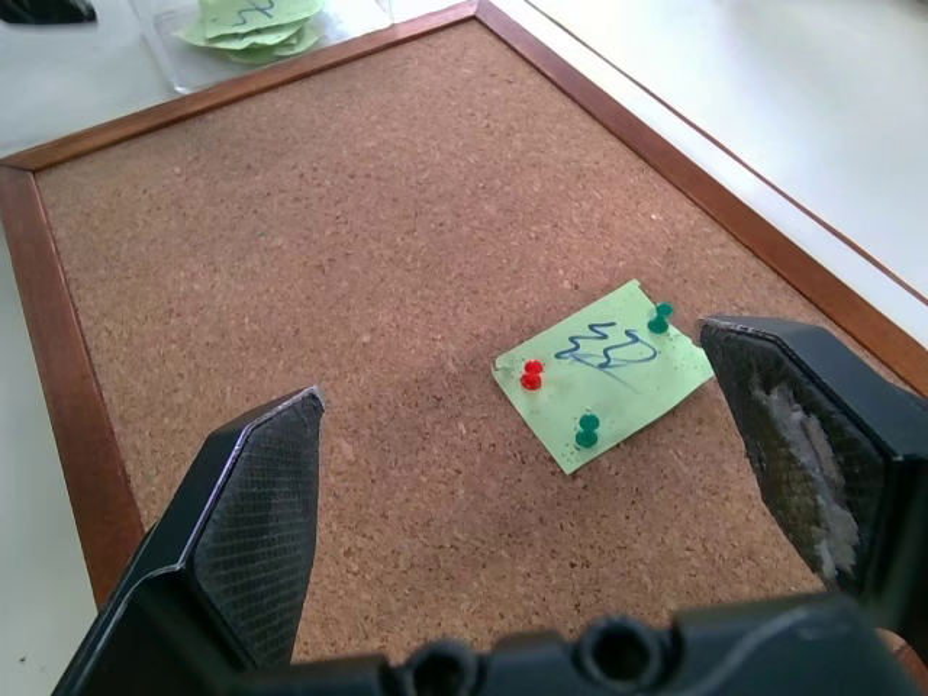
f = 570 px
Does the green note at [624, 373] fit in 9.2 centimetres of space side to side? yes
